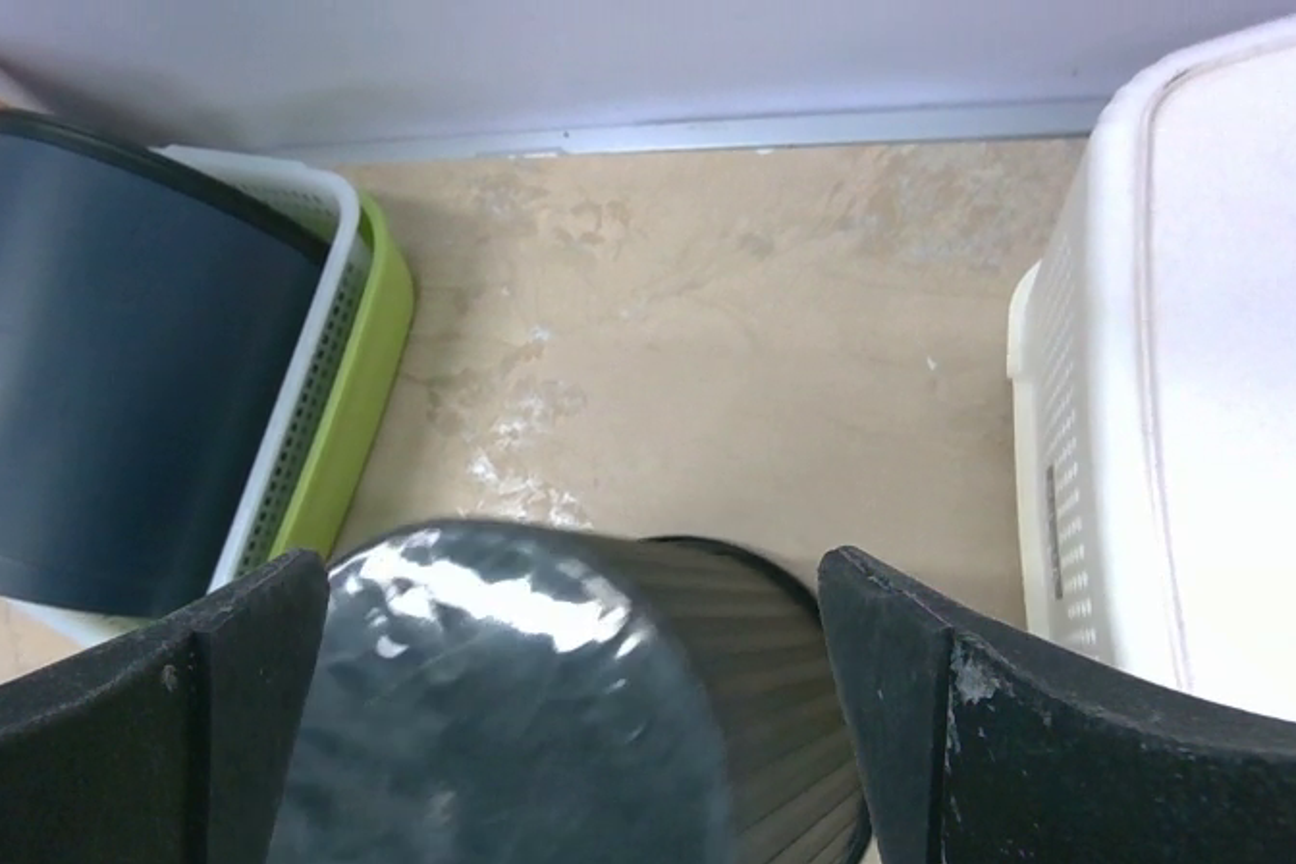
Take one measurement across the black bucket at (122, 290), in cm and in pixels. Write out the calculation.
Physical size ≈ 26.0 cm
Opposite edges: (19, 597), (166, 158)
Size in pixels = √((166 - 19)² + (597 - 158)²) = 463 px
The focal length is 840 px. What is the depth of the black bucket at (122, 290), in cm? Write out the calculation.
Distance = focal length · physical size / size in pixels = 840 · 26.0 / 463 = 47.2 cm
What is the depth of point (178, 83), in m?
0.669
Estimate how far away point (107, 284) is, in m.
0.464
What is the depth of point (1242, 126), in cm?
27.6
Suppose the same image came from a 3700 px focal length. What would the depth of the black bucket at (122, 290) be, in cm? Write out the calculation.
Distance = focal length · physical size / size in pixels = 3700 · 26.0 / 463 = 207.8 cm
